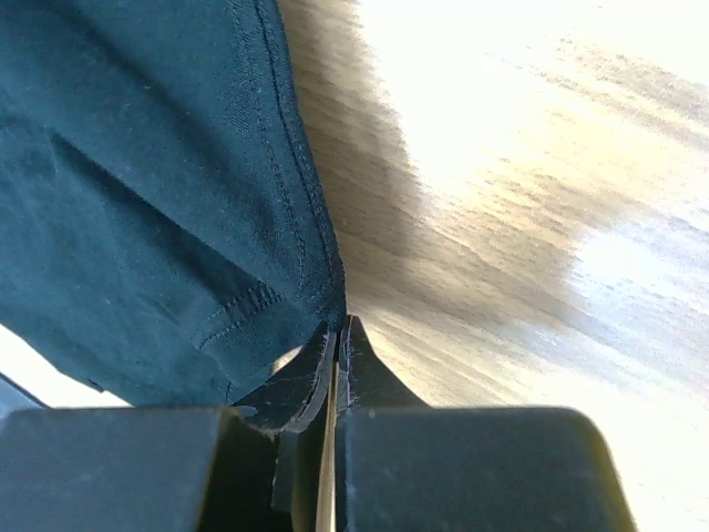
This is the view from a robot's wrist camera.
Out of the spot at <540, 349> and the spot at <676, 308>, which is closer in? the spot at <676, 308>
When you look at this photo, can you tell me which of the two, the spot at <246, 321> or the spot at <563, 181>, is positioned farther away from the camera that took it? the spot at <246, 321>
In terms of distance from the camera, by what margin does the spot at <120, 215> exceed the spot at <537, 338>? about 0.035 meters
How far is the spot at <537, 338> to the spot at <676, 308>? about 0.039 meters
